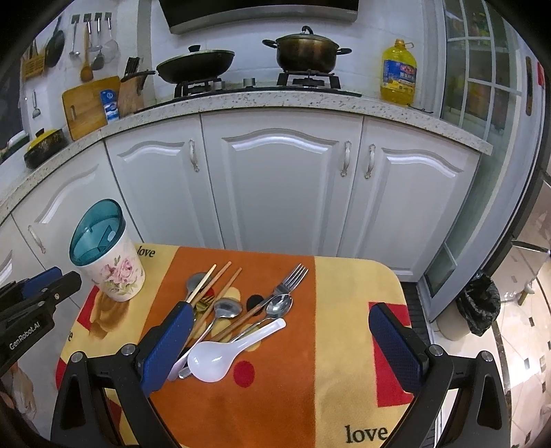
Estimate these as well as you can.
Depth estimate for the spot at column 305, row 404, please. The spot at column 305, row 404 sits about 196 mm away.
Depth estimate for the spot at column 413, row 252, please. The spot at column 413, row 252 sits about 729 mm away.
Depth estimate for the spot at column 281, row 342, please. The spot at column 281, row 342 sits about 260 mm away.
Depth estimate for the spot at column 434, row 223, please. The spot at column 434, row 223 sits about 620 mm away.
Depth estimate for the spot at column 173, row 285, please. The spot at column 173, row 285 sits about 326 mm away.
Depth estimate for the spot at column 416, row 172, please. The spot at column 416, row 172 sits about 513 mm away.
